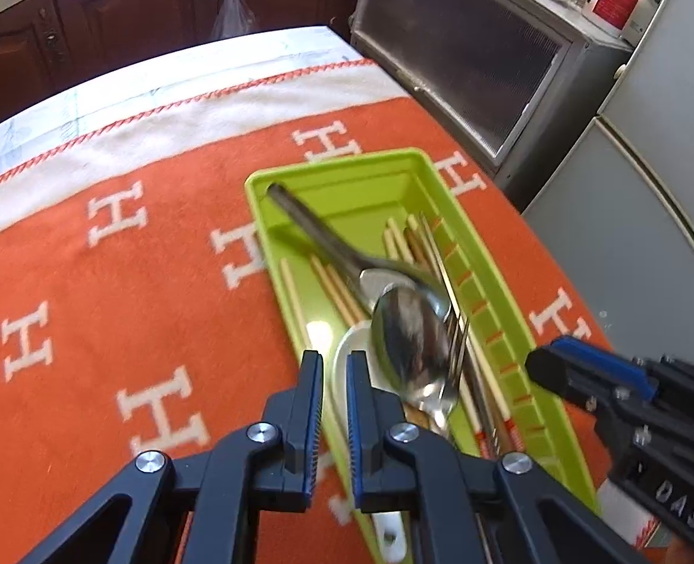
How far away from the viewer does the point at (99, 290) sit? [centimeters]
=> About 20 centimeters
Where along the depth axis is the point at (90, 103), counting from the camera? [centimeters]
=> About 28 centimeters
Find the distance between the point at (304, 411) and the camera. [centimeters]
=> About 9 centimeters
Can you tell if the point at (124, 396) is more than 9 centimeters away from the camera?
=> Yes
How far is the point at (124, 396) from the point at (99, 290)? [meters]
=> About 0.07 meters
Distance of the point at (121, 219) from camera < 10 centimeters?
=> No
